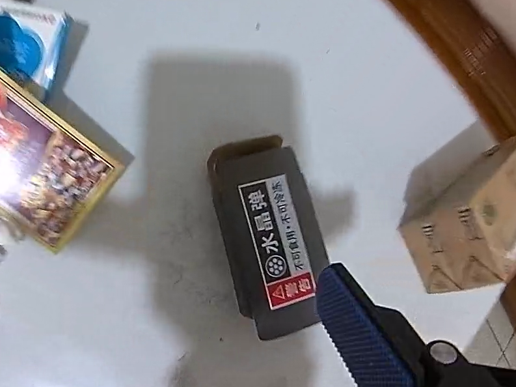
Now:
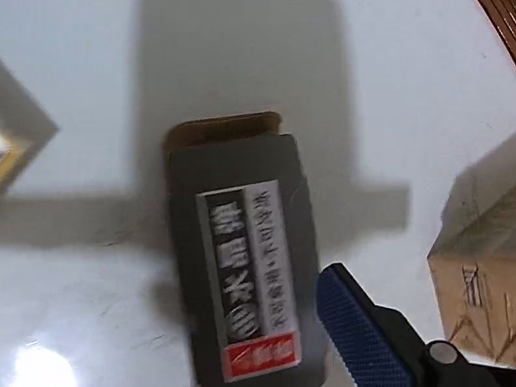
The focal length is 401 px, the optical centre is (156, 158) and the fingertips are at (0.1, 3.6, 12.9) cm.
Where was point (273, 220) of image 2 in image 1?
[285, 199]
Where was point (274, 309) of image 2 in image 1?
[294, 257]
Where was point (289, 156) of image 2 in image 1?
[291, 160]
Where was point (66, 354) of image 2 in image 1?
[152, 314]
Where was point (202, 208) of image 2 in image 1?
[241, 195]
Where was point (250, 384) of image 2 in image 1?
[286, 310]
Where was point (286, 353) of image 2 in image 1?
[307, 287]
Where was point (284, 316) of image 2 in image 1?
[301, 262]
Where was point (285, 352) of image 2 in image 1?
[306, 287]
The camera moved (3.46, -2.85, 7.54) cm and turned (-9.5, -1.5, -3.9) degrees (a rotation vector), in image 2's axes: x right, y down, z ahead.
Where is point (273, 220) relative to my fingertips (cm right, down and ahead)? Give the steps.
Same point in image 1: (285, 199)
Lens distortion: small
With the camera's turn undone = (285, 199) rotated by (9.5, 1.5, 3.9) degrees = (295, 142)
Shift in y = 142 - 220 = -78 px
Pixels from centre = 142 - 158 = -16 px
Depth = (focal length × move down - pixels from centre × move ahead) / shift = (401 × (-2.85) - (-16) × 7.54) / (-78) = (-1142.85 - (-120.64)) / (-78) = -1022.21 / (-78) = 13.1 cm
Right of the camera ≈ 4.0 cm
Down from the camera ≈ 2.1 cm
Offset = (right, down, depth) - fingertips = (4.0, 2.1, 13.1) - (0.1, 3.6, 12.9) = (3.9, -1.5, 0.2) cm
Between the fingers? maybe
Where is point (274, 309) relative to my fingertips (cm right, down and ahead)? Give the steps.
Same point in image 1: (294, 257)
Lens distortion: large, but it mostly cancels out here
With the camera's turn undone = (294, 257) rotated by (9.5, 1.5, 3.9) degrees = (297, 198)
Shift in y = 198 - 309 = -111 px
Pixels from centre = 198 - 158 = 40 px
Depth = (focal length × move down - pixels from centre × move ahead) / shift = (401 × (-2.85) - 40 × 7.54) / (-111) = (-1142.85 - 301.6) / (-111) = -1444.45 / (-111) = 13.0 cm
Right of the camera ≈ 4.2 cm
Down from the camera ≈ 5.3 cm
Offset = (right, down, depth) - fingertips = (4.2, 5.3, 13.0) - (0.1, 3.6, 12.9) = (4.1, 1.7, 0.1) cm
Between the fingers? maybe
